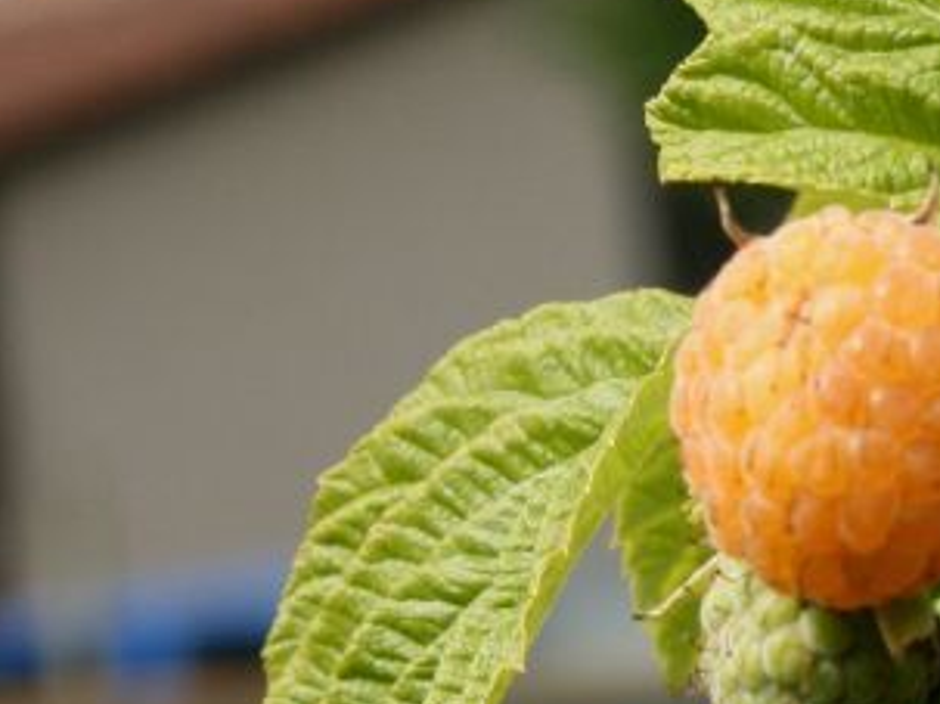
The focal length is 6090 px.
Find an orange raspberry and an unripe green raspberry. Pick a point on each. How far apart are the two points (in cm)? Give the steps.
Orange raspberry: pixel (860, 407), depth ~ 29.1 cm
Unripe green raspberry: pixel (801, 674), depth ~ 30.0 cm
Difference across the image ~ 1.3 cm
Depth difference = 30.0 - 29.1 = 0.9 cm
Straight-line distance = sqrt(difference across the image**2 + depth difference**2) = sqrt(1.3**2 + 0.9**2) = 1.6 cm
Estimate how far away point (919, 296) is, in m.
0.294
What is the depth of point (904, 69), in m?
0.323
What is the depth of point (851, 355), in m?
0.291
